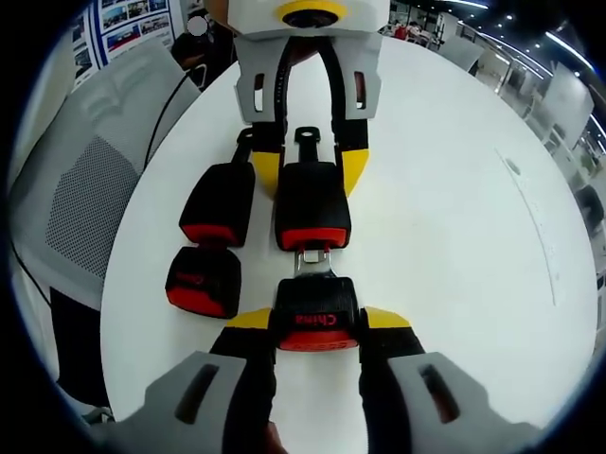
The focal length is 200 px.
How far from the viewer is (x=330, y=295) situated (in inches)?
4.65

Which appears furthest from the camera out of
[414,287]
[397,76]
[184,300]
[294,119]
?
[397,76]

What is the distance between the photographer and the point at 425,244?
15.6 centimetres

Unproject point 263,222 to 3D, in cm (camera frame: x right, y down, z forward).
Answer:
(-3.7, -0.4, 16.6)

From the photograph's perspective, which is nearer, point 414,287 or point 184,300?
point 184,300

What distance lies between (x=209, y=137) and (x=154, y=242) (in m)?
0.157

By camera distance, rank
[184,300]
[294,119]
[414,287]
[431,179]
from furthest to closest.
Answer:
[294,119] > [431,179] > [414,287] > [184,300]

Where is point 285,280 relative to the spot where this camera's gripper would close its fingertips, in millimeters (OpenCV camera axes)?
(-19, -27, 3)

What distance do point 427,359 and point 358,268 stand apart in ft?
0.314

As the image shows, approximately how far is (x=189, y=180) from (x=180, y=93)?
0.233 m

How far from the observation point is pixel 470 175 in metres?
0.207

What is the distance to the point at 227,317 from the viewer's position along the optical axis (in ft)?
0.386

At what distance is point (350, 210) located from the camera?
17.3cm

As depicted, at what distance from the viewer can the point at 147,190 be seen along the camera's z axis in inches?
7.42

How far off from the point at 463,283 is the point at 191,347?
23.2 cm

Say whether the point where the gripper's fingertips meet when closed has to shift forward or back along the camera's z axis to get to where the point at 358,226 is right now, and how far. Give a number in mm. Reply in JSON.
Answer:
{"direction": "forward", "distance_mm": 40}

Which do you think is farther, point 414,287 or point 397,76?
point 397,76

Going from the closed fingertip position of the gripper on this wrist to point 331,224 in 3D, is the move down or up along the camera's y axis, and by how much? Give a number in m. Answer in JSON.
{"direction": "up", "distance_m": 0.064}

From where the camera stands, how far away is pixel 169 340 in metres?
0.113

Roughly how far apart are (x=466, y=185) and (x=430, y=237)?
0.386 feet

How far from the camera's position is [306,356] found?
4.54 inches

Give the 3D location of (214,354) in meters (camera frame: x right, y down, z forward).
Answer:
(-0.036, 0.049, 0.060)

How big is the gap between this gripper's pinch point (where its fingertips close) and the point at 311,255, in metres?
0.044

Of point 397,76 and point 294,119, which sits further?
point 397,76

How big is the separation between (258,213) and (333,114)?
10.1cm

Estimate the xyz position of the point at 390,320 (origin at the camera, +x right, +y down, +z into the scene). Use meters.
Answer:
(0.042, 0.048, 0.089)

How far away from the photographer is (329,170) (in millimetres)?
151
